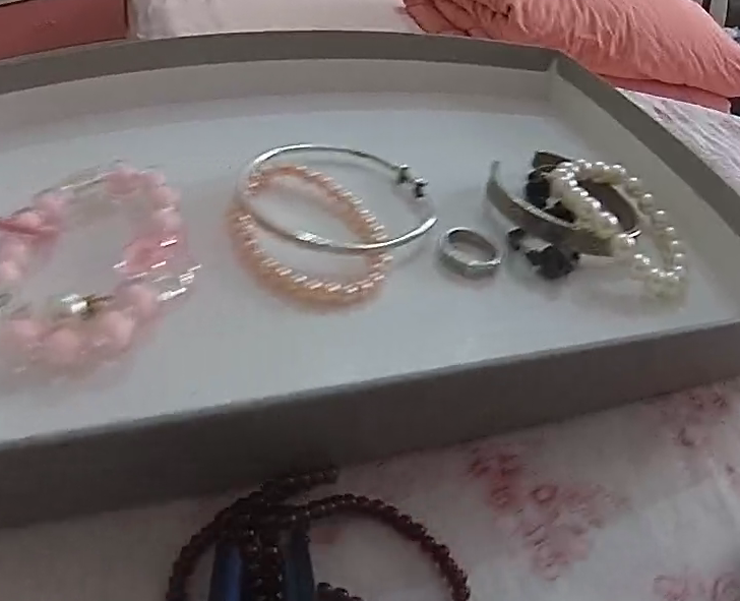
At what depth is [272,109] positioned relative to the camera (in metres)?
0.271

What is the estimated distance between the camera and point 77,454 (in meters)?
0.104

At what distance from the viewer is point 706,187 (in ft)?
0.820

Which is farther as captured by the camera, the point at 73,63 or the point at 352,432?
the point at 73,63

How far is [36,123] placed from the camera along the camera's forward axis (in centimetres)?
23.9

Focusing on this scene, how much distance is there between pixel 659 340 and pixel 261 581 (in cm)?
11.4

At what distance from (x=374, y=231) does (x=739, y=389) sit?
5.57 inches

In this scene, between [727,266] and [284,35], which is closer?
[727,266]

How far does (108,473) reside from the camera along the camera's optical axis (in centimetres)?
11.2

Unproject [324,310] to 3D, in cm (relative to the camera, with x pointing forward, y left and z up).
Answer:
(18.2, 1.3, -0.3)

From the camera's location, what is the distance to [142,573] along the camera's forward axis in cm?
11.6

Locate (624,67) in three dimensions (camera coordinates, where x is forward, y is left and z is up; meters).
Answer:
(1.090, -0.504, 0.464)

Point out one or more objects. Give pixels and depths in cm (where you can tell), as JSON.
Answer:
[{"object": "silver bangle", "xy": [345, 195]}, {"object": "grey tray", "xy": [314, 429], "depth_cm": 12.5}, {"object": "dark red bead necklace", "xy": [345, 561]}, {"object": "orange bead bracelet", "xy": [314, 246]}, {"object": "ring", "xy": [469, 253]}, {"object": "nightstand", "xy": [49, 12], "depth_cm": 145.0}]

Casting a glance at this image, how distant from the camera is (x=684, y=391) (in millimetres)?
188

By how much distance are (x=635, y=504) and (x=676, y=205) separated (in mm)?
166

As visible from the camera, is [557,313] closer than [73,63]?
Yes

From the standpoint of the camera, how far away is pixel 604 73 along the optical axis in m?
1.098

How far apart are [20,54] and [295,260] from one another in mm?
1756
